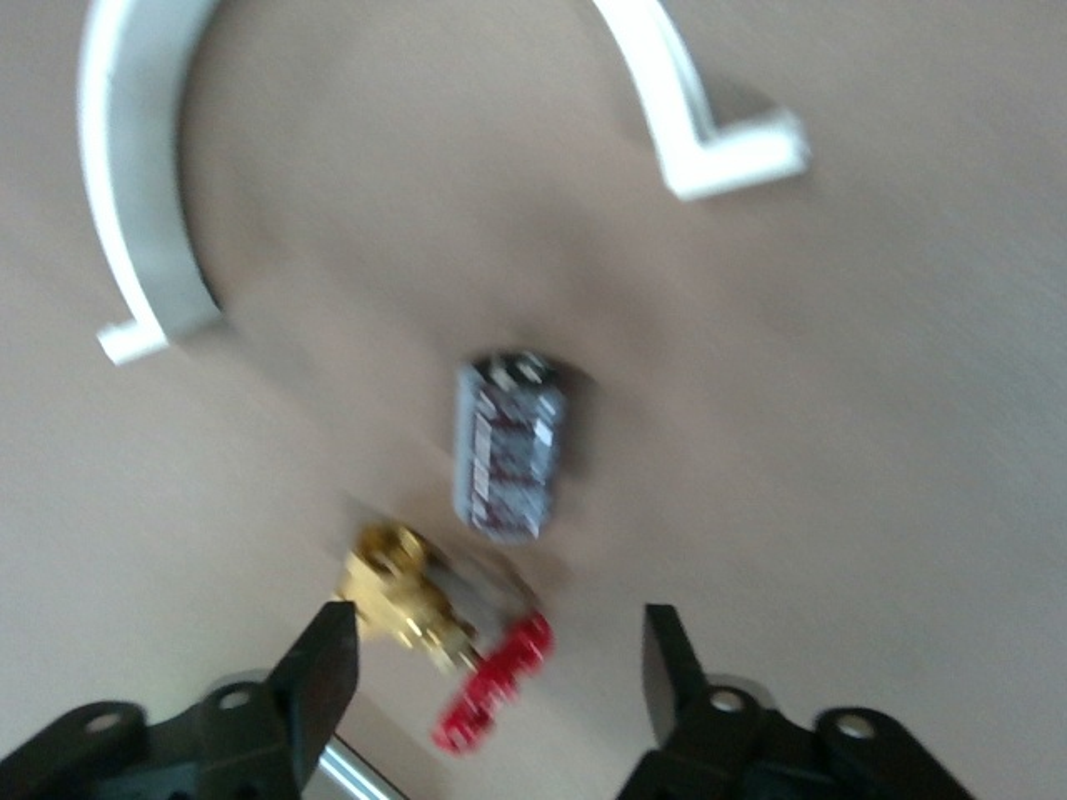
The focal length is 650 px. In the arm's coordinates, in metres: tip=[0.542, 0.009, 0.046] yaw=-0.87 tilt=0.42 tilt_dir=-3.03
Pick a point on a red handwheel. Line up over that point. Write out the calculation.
Red handwheel: at (495, 679)
Spot straight below the gripper: (545, 531)
Offset right in the picture ≈ -0.007 m
Offset up in the picture ≈ -0.028 m
Picture right, in the arm's axes = (cos(yaw), sin(yaw)) = (cos(-0.87), sin(-0.87)) = (0.645, -0.764)
Picture up, in the arm's axes = (-sin(yaw), cos(yaw)) = (0.764, 0.645)
Move = offset right * picture right + offset up * picture up = -0.007 * (0.645, -0.764) + (-0.028) * (0.764, 0.645) = (-0.026, -0.013) m
New position = tip + move = (0.542, 0.009) + (-0.026, -0.013) = (0.516, -0.004) m
Distance to move = sqrt((-0.026)^2 + (-0.013)^2) = 0.029 m
Lined up before the move (within 0.02 m)? 0.029 >= 0.02, so no
